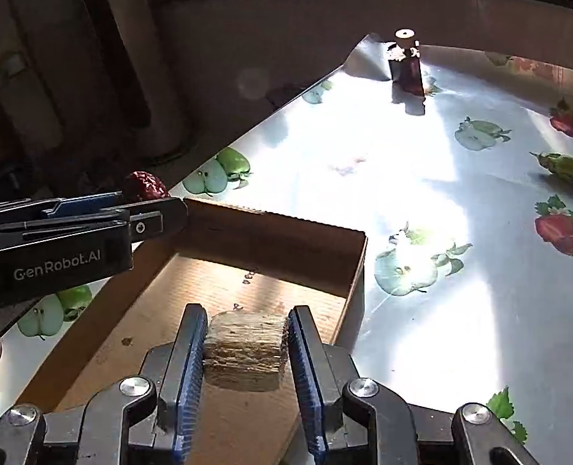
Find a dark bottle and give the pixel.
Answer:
[408, 64]

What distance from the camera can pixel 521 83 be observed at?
51.6 cm

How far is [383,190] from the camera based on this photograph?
41.6cm

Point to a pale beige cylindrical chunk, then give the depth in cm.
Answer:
(245, 348), 10.3 cm

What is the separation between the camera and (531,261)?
1.010 ft

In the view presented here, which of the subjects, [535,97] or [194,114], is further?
[194,114]

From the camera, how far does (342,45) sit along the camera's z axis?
1.36 metres

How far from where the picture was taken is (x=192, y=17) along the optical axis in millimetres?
1664

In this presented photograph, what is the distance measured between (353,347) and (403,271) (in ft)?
0.29

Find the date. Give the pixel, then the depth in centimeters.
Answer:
[146,184], 22.6 centimeters

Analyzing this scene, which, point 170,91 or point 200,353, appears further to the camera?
point 170,91

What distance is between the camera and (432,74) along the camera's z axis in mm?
610

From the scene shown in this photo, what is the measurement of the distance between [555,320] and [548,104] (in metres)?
0.42

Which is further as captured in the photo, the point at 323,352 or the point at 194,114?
the point at 194,114

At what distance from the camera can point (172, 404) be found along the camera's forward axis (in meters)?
0.07

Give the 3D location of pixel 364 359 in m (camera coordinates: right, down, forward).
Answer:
(0.062, 0.099, 0.277)

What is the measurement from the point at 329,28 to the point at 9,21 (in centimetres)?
153.0

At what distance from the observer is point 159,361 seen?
0.288 feet

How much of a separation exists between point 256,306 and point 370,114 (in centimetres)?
36.4

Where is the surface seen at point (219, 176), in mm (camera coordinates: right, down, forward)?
(-83, -71, 462)
